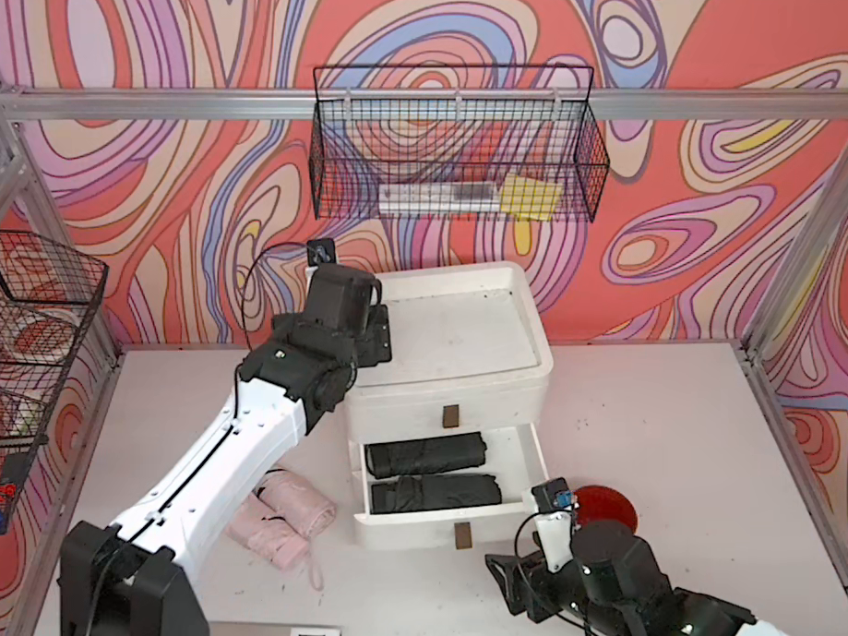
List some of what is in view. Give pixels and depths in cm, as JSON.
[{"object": "yellow sponge in basket", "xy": [536, 197], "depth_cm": 92.6}, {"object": "clear box in basket", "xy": [445, 198], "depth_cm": 82.8}]
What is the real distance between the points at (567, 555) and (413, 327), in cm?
38.5
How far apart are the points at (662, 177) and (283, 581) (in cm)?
81.7
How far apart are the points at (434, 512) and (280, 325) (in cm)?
29.9
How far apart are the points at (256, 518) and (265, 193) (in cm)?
49.3
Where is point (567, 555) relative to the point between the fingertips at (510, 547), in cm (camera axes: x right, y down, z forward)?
4.5, -1.1, -9.3
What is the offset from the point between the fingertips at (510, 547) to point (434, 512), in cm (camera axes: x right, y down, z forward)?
-9.0, -3.7, 3.7
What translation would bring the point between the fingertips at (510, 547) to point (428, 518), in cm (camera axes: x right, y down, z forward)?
-9.8, -3.1, 2.9
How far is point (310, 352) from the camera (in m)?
0.64
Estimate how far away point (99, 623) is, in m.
0.50
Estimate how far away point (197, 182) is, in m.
1.02
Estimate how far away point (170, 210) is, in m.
1.06
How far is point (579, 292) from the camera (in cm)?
118.5
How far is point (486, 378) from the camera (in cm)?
85.9
